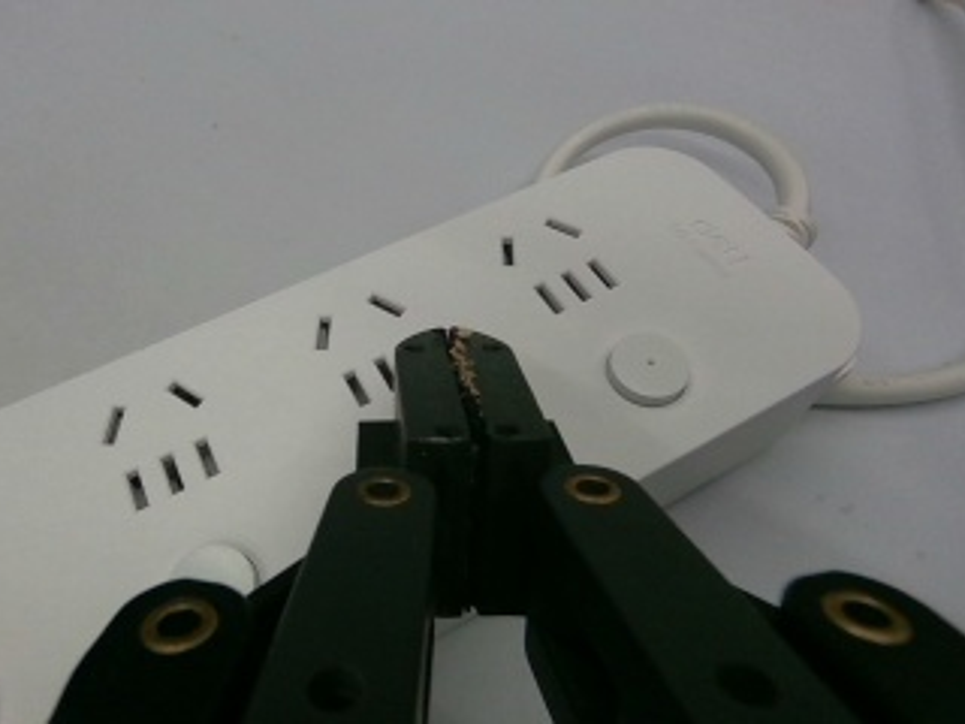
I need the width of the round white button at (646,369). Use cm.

Close to 1.4 centimetres.

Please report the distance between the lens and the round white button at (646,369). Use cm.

About 11.7 centimetres.

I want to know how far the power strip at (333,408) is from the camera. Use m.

About 0.118 metres from the camera.

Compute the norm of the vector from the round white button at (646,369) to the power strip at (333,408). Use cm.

Close to 5.7 centimetres.

